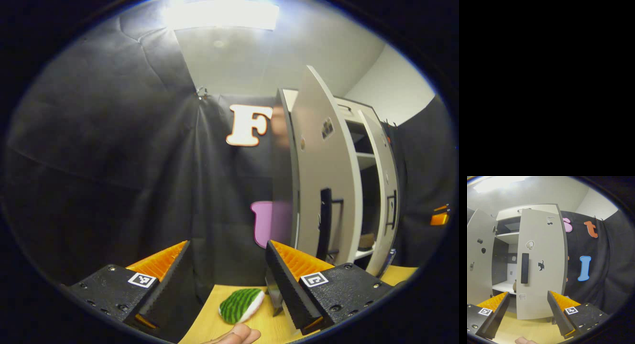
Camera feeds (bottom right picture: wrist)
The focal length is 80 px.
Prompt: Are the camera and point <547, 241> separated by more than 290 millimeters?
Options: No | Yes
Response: Yes

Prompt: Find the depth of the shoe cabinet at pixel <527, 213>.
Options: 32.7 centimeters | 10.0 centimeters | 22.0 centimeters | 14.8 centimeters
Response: 32.7 centimeters

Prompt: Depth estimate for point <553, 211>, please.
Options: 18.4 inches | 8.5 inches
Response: 18.4 inches

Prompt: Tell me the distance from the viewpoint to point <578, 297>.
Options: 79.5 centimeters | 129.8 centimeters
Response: 79.5 centimeters

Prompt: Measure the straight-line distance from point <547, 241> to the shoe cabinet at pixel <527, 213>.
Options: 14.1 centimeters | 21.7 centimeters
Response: 21.7 centimeters

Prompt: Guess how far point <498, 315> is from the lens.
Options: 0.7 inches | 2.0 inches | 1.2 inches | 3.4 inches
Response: 2.0 inches

